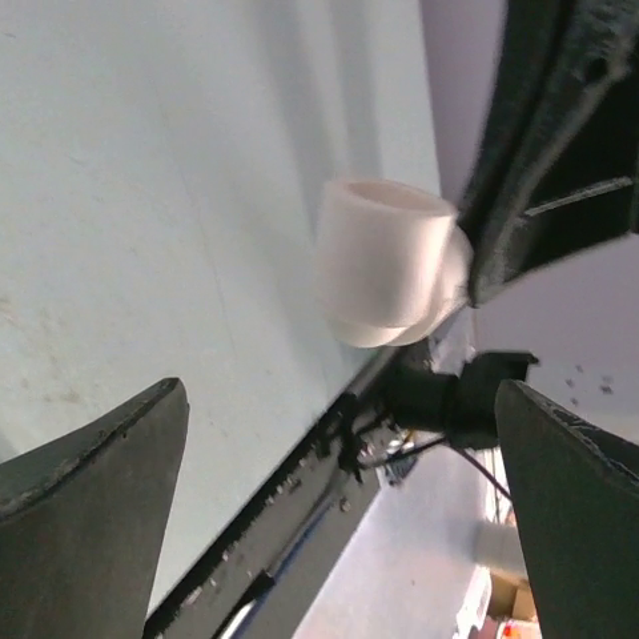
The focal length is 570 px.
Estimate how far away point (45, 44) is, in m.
0.26
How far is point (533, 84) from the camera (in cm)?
18.5
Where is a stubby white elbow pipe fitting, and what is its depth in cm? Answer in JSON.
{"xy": [386, 222], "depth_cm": 14.0}
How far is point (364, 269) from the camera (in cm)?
14.6
